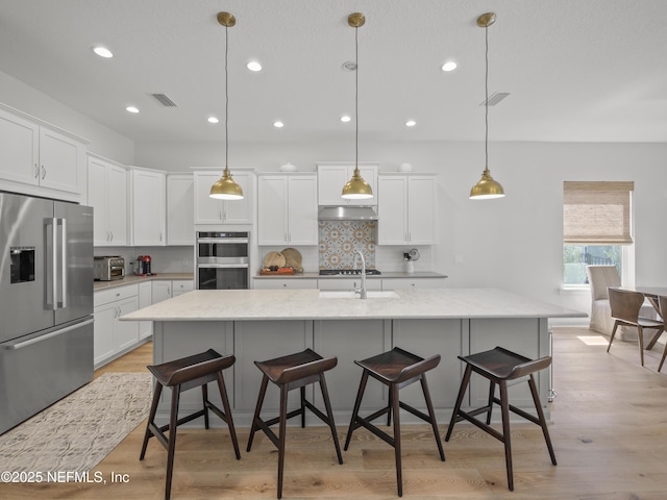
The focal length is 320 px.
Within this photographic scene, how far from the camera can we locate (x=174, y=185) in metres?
4.74

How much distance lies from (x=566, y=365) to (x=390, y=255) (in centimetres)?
257

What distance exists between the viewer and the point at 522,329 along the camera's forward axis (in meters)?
2.41

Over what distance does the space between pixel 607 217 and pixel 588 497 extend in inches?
193

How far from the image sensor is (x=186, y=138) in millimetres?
4855

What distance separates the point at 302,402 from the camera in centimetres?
223

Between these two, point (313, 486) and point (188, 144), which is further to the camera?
point (188, 144)

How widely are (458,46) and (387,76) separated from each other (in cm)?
68

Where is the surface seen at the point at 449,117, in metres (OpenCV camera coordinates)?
(1.47, -1.69, 4.09)

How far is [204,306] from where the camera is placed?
2.34 m

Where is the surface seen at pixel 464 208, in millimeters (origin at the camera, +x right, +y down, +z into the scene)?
(2092, -658, 5152)

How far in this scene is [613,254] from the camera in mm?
5234

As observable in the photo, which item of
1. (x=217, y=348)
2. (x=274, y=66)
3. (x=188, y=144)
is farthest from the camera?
(x=188, y=144)

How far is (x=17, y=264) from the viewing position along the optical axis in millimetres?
2404

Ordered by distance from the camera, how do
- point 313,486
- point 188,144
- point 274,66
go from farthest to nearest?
point 188,144
point 274,66
point 313,486

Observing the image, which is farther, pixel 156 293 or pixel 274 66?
pixel 156 293

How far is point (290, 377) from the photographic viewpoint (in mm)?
1750

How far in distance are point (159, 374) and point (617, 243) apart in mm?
6417

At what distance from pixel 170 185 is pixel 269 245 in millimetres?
1695

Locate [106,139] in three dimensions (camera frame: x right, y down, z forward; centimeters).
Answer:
(-314, -154, 446)

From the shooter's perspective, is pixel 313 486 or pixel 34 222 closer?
pixel 313 486

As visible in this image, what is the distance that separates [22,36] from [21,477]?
3088 millimetres

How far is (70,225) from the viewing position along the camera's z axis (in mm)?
2861
